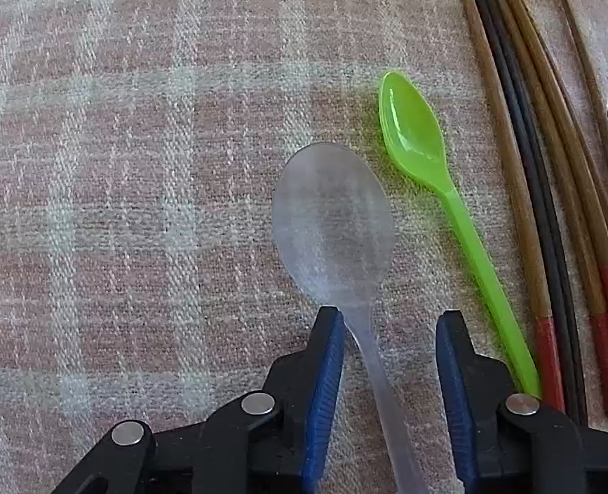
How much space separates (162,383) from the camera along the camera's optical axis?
110 mm

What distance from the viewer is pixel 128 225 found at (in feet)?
0.38

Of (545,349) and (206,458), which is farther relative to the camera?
(545,349)

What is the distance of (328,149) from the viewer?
0.13m

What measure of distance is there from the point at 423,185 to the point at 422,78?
0.04m

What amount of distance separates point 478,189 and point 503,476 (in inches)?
3.87

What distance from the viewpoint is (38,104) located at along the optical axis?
0.11m

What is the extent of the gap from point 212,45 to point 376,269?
8.8 cm

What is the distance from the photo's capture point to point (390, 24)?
5.57 inches

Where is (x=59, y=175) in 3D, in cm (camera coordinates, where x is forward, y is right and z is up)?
(11.2, -7.3, 1.9)

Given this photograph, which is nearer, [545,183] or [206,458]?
[206,458]

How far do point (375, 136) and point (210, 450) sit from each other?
0.335ft

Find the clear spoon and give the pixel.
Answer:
(339, 219)

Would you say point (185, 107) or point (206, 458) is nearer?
point (206, 458)

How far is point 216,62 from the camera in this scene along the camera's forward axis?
0.418 ft

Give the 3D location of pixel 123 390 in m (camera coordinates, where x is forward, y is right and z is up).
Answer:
(0.107, -0.051, -0.039)

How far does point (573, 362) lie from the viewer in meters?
0.13

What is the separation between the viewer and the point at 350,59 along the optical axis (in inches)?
5.34
